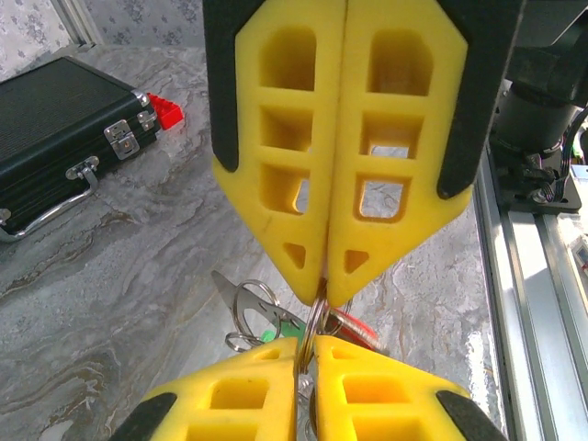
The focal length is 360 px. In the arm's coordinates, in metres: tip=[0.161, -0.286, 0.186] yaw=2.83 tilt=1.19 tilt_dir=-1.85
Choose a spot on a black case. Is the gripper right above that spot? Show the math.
Black case: at (72, 121)
Where the gripper would land: below the picture
Gap right in the picture ≈ -0.248 m
Gap up in the picture ≈ 0.289 m
Picture right, in the arm's axes = (cos(yaw), sin(yaw)) = (cos(2.83), sin(2.83)) = (-0.952, 0.307)
Picture up, in the arm's axes = (-sin(yaw), cos(yaw)) = (-0.307, -0.952)
Move = gap right * picture right + gap up * picture up = -0.248 * (-0.952, 0.307) + 0.289 * (-0.307, -0.952) = (0.147, -0.351) m
New position = tip + move = (0.161, -0.286) + (0.147, -0.351) = (0.308, -0.637) m
Distance to move = sqrt(0.147^2 + (-0.351)^2) = 0.381 m
Lined up (within 0.02 m)? 0.381 >= 0.02, so no
